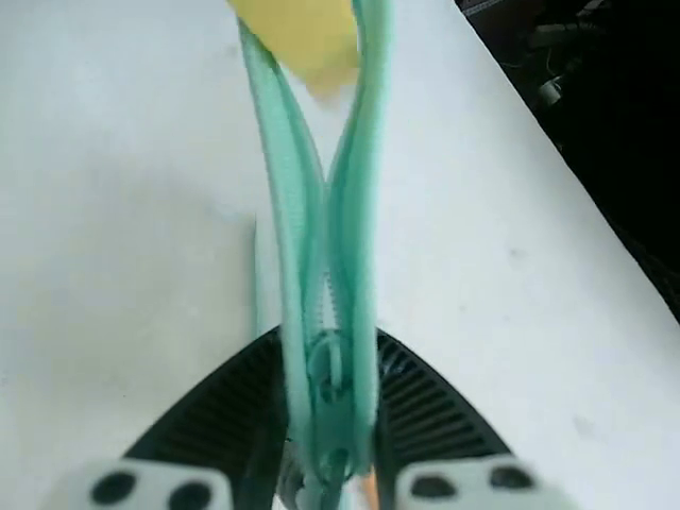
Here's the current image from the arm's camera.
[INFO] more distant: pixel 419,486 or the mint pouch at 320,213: The mint pouch at 320,213.
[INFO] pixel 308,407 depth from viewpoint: 10.7 cm.
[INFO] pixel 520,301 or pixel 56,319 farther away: Pixel 520,301.
